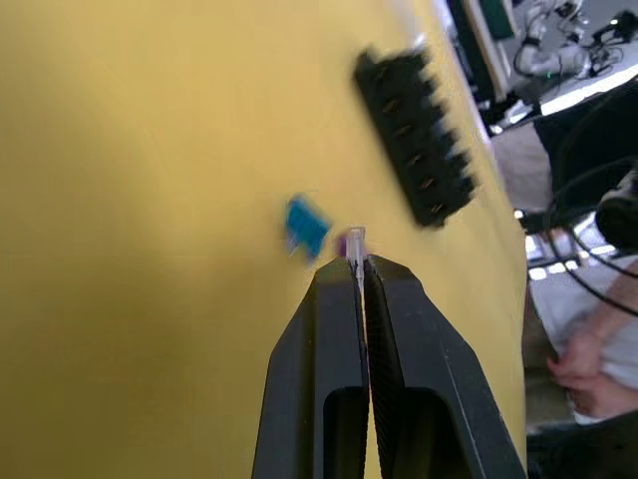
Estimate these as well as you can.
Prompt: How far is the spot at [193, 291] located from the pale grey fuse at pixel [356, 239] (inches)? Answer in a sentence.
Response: The 3D distance between the spot at [193, 291] and the pale grey fuse at pixel [356, 239] comes to 1.8 inches.

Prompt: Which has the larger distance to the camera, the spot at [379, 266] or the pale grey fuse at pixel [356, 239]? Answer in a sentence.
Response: In this photo, of the spot at [379, 266] and the pale grey fuse at pixel [356, 239], the more distant one is the pale grey fuse at pixel [356, 239].

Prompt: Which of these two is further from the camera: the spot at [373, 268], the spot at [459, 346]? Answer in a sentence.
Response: Ranking the spot at [373, 268] and the spot at [459, 346] by depth, the farther comes out as the spot at [373, 268].

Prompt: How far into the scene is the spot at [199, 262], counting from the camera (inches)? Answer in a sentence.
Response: The camera sees the spot at [199, 262] at a depth of 3.8 inches.

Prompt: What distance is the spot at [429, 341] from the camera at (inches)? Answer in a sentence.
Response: From where the picture was taken, the spot at [429, 341] is about 2.6 inches away.

